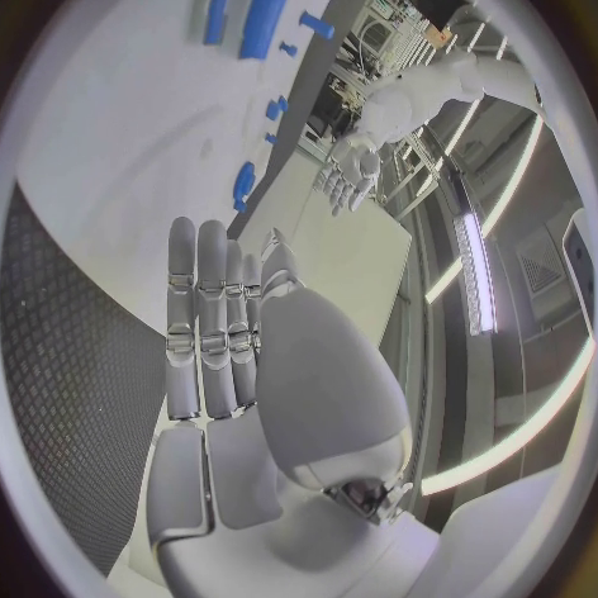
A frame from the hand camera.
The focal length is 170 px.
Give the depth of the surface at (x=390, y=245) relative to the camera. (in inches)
45.8
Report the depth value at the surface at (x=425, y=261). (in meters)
1.932
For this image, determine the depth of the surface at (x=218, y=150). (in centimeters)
15.2
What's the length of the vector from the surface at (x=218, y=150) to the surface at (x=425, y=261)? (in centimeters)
255.1
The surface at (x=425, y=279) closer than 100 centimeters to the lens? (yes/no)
no
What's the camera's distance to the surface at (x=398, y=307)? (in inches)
77.0
